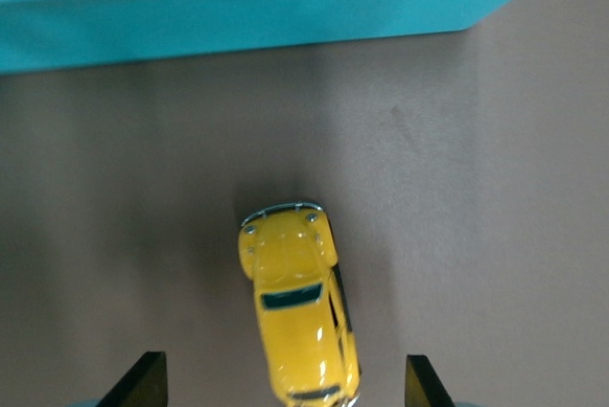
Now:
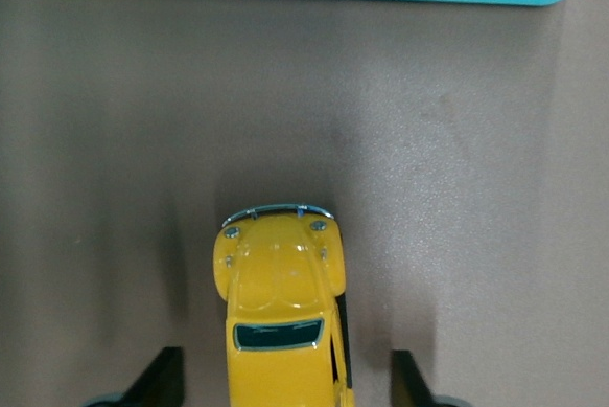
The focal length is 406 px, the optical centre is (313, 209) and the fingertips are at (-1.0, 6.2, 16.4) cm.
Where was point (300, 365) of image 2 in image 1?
[309, 317]
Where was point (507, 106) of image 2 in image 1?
[443, 108]
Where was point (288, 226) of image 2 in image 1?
[290, 220]
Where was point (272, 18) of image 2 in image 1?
[259, 65]
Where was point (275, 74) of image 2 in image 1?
[266, 107]
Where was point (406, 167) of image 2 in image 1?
[373, 165]
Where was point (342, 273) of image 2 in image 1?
[333, 250]
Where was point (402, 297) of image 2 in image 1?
[382, 262]
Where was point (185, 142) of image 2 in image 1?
[205, 166]
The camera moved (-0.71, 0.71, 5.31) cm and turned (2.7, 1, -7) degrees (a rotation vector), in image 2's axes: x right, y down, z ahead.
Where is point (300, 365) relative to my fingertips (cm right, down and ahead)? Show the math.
Match in image 1: (309, 317)
Lens distortion: small
With the camera's turn undone = (309, 317) rotated by (-2.7, -1, 7) degrees = (287, 336)
Shift in y = 336 − 365 = -29 px
Pixels from centre = 336 − 209 = 127 px
Depth = (focal length × move down − pixels from centre × move ahead) ÷ shift = (406 × 0.71 − 127 × 5.31) ÷ (-29) = (288.26 − 674.37) ÷ (-29) = -386.11 ÷ (-29) = 13.3 cm
Right of the camera = (x − centre x) × depth ÷ focal length = (300 − 313) × 13.3 ÷ 406 = -0.4 cm
Down from the camera = (y − centre y) × depth ÷ focal length = (365 − 209) × 13.3 ÷ 406 = 5.1 cm
From the fingertips = (right, down, depth) − fingertips = (-0.4, 5.1, 13.3) − (-1.0, 6.2, 16.4) = (0.6, -1.1, -3.1) cm
Is that point where the fingertips would close? maybe
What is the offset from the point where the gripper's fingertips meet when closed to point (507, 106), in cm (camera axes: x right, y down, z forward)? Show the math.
Match in image 1: (443, 108)
Lens distortion: small
With the camera's turn undone = (443, 108) rotated by (-2.7, -1, 7) degrees = (444, 144)
Shift in x = 444 − 507 = -63 px
Pixels from centre = 444 − 313 = 131 px
Depth = (focal length × move right − pixels from centre × move ahead) ÷ shift = (406 × (-0.71) − 131 × 5.31) ÷ (-63) = (-288.26 − 695.61) ÷ (-63) = -983.87 ÷ (-63) = 15.6 cm
Right of the camera = (x − centre x) × depth ÷ focal length = (507 − 313) × 15.6 ÷ 406 = 7.5 cm
Down from the camera = (y − centre y) × depth ÷ focal length = (106 − 209) × 15.6 ÷ 406 = -4.0 cm
From the fingertips = (right, down, depth) − fingertips = (7.5, -4.0, 15.6) − (-1.0, 6.2, 16.4) = (8.5, -10.2, -0.8) cm
Is that point where the fingertips would close? no
